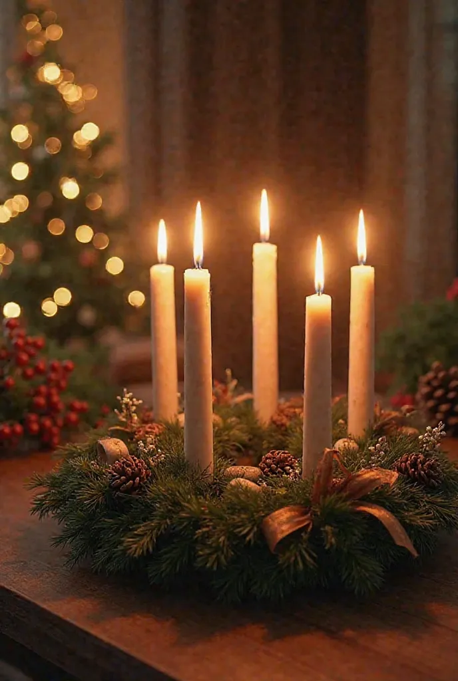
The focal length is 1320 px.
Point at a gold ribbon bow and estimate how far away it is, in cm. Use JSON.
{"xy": [340, 487], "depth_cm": 103.7}
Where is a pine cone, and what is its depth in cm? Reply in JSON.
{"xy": [420, 469], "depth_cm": 108.3}
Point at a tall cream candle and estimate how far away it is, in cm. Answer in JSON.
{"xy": [197, 360], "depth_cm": 108.3}
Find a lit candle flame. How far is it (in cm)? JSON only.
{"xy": [198, 238], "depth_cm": 109.9}
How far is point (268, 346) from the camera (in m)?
1.278
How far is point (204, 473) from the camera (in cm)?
108.8
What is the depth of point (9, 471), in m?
1.378
